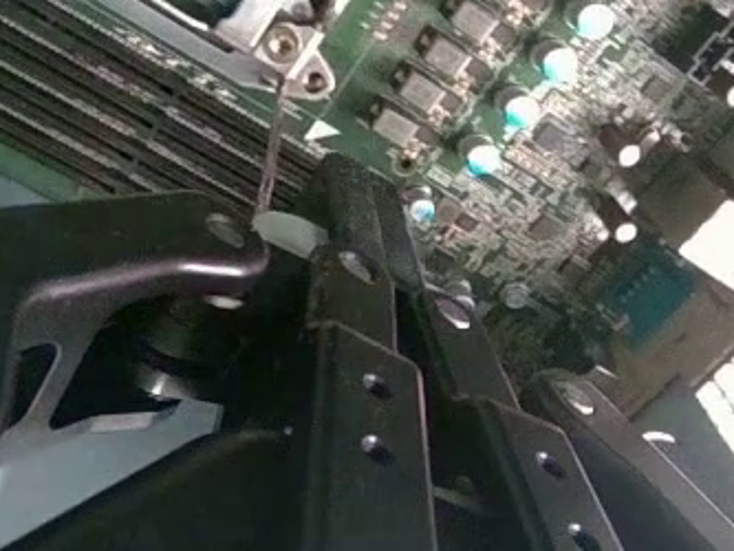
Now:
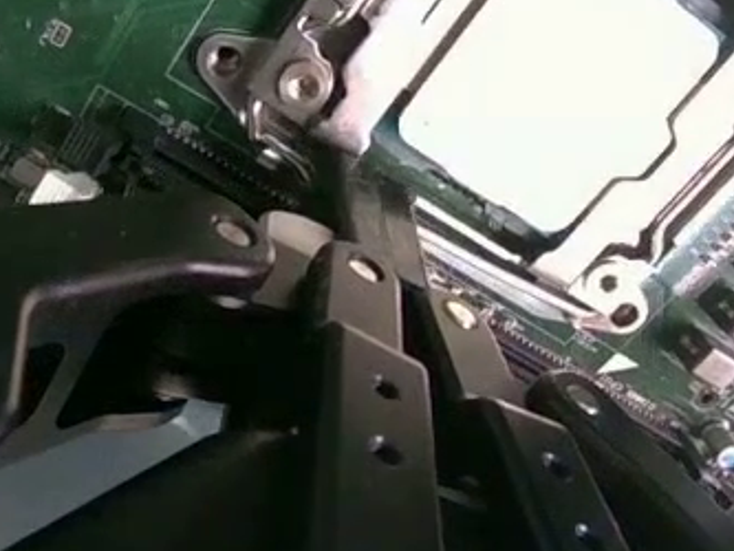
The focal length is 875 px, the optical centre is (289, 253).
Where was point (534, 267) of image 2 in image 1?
[219, 33]
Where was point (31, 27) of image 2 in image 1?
out of view
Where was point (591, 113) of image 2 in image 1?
out of view
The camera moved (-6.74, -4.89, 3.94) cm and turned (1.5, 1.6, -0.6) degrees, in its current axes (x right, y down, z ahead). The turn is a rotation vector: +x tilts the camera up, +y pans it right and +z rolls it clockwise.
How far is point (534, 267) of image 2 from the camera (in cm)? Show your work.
Same point in image 1: (219, 33)
Lens distortion: small
Corrected for the turn = (219, 33) rotated by (-1.5, -1.6, 0.6) degrees = (197, 56)
Parallax in x = 197 - 534 = -337 px
Pixels from centre = 197 - 289 = -92 px
Depth = (focal length · move right - pixels from centre · move ahead) / parallax = (875 · (-6.74) - (-92) · 3.94) / (-337) = (-5897.5 - (-362.48)) / (-337) = -5535.02 / (-337) = 16.4 cm
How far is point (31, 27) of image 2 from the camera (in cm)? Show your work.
Same point in image 1: out of view, so can't triangulate
Depth by eye ≈ 14.5 cm
